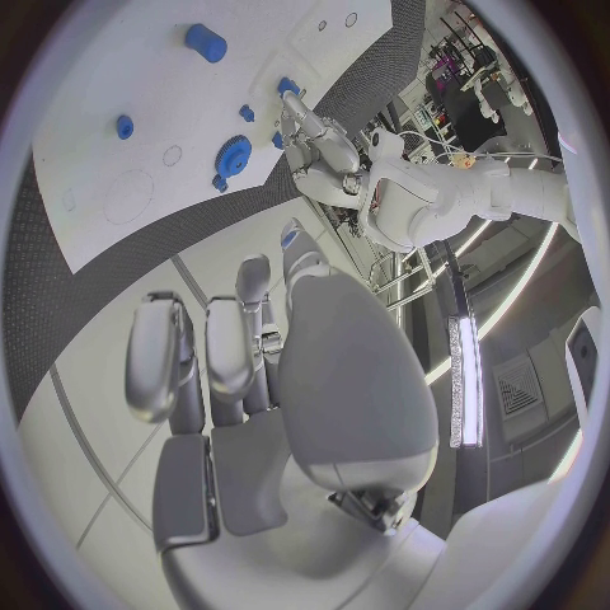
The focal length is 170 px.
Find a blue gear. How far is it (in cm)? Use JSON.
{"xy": [234, 155], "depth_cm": 20.7}
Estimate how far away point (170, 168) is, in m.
0.149
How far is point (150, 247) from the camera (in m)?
0.220
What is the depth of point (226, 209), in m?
0.354
